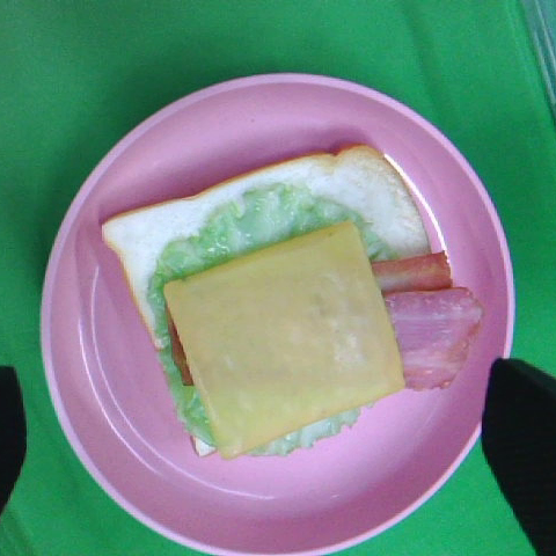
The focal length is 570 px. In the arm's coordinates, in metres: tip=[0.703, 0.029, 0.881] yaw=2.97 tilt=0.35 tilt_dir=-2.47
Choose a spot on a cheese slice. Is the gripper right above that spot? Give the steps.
Cheese slice: at (285, 329)
Where the gripper would land: (181, 301)
Error right in the picture ≈ 0.045 m
Error up in the picture ≈ -0.015 m
Picture right, in the arm's axes = (cos(yaw), sin(yaw)) = (cos(2.97), sin(2.97)) = (-0.985, 0.171)
Picture up, in the arm's axes = (-sin(yaw), cos(yaw)) = (-0.171, -0.985)
Move = error right · picture right + error up · picture up = 0.045 · (-0.985, 0.171) + (-0.015) · (-0.171, -0.985) = (-0.042, 0.022) m
New position = tip + move = (0.703, 0.029) + (-0.042, 0.022) = (0.661, 0.051) m
Distance to move = √((-0.042)² + 0.022²) = 0.047 m
Lined up (within 0.02 m)? 0.047 ≥ 0.02, so no
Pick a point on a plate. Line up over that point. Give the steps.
Plate: at (321, 498)
Where the gripper would land: (181, 301)
Error right in the picture ≈ 0.069 m
Error up in the picture ≈ -0.102 m
Picture right, in the arm's axes = (cos(yaw), sin(yaw)) = (cos(2.97), sin(2.97)) = (-0.985, 0.171)
Picture up, in the arm's axes = (-sin(yaw), cos(yaw)) = (-0.171, -0.985)
Move = error right · picture right + error up · picture up = 0.069 · (-0.985, 0.171) + (-0.102) · (-0.171, -0.985) = (-0.051, 0.112) m
New position = tip + move = (0.703, 0.029) + (-0.051, 0.112) = (0.652, 0.141) m
Distance to move = √((-0.051)² + 0.112²) = 0.123 m
Already lined up (within 0.02 m)? 0.123 ≥ 0.02, so no
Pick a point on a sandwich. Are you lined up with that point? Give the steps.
Sandwich: at (285, 284)
Where the gripper would land: (181, 301)
Error right in the picture ≈ 0.045 m
Error up in the picture ≈ 0.006 m
Picture right, in the arm's axes = (cos(yaw), sin(yaw)) = (cos(2.97), sin(2.97)) = (-0.985, 0.171)
Picture up, in the arm's axes = (-sin(yaw), cos(yaw)) = (-0.171, -0.985)
Move = error right · picture right + error up · picture up = 0.045 · (-0.985, 0.171) + 0.006 · (-0.171, -0.985) = (-0.045, 0.002) m
New position = tip + move = (0.703, 0.029) + (-0.045, 0.002) = (0.658, 0.031) m
Distance to move = √((-0.045)² + 0.002²) = 0.045 m
Lined up (within 0.02 m)? 0.045 ≥ 0.02, so no
